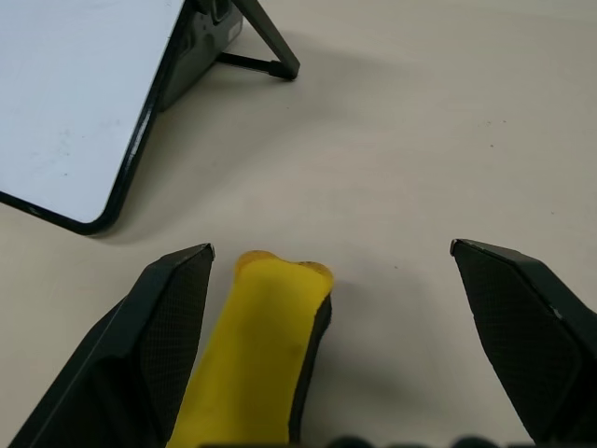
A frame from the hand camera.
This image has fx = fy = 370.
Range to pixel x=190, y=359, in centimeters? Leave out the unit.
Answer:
8.4
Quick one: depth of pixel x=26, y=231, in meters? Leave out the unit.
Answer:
0.163
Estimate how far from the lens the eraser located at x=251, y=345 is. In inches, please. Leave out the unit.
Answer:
4.6
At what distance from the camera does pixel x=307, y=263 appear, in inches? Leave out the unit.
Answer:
5.2
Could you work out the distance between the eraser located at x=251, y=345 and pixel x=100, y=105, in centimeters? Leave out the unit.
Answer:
12.2
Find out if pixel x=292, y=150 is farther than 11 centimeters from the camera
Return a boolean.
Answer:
True
